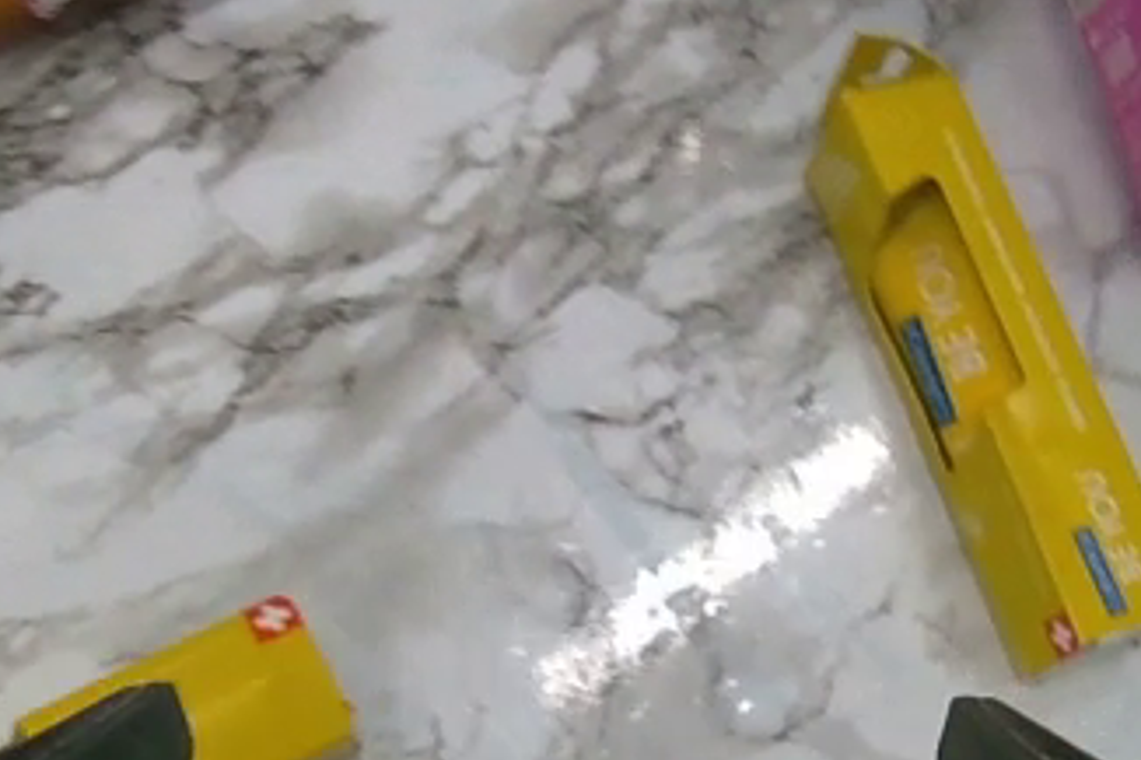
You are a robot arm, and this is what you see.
Could you estimate how far the yellow carton at column 1027, row 453 is from the camera? Tell me briefly.

33.3 cm from the camera.

Looking at the yellow carton at column 1027, row 453, how wide is it? Tell me briefly.

About 4.5 cm, judging by the image.

